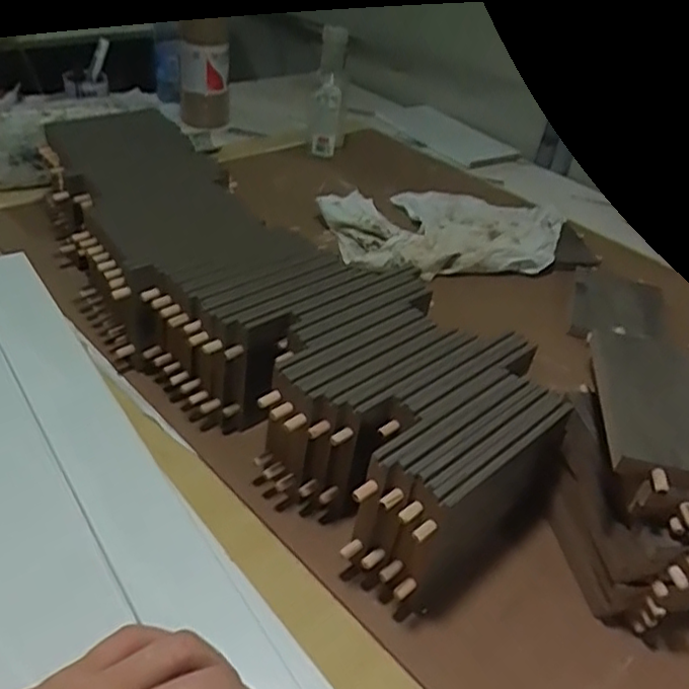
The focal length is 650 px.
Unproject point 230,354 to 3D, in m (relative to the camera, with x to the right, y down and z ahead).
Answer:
(-0.092, 0.008, 0.526)

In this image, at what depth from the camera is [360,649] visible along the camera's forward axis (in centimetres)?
44.2

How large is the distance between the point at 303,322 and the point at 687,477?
29.5cm

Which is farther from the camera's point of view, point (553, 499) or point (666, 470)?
point (553, 499)

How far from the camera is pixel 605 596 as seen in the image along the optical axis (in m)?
0.461

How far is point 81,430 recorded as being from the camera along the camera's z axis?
2.162 ft

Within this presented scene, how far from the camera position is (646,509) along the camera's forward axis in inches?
17.10

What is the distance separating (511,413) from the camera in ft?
1.553

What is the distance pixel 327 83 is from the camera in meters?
1.036

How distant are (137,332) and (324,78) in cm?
61.1

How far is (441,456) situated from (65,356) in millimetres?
362

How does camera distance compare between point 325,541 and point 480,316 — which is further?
point 480,316

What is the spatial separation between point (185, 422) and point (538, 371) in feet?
1.226

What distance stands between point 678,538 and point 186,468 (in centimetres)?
38.5

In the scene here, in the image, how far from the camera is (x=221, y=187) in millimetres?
781

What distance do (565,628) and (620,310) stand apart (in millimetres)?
463

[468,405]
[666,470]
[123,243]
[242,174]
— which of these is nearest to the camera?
[666,470]

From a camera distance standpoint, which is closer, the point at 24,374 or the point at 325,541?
the point at 325,541

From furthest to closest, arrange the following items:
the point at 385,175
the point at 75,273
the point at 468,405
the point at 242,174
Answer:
the point at 385,175 → the point at 242,174 → the point at 75,273 → the point at 468,405

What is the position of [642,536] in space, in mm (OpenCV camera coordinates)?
(199, 128, 434)

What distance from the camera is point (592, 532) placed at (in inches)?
18.87

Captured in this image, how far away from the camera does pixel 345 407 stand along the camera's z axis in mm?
460

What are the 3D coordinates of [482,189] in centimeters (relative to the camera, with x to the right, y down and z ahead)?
(22.6, -25.2, 106.1)
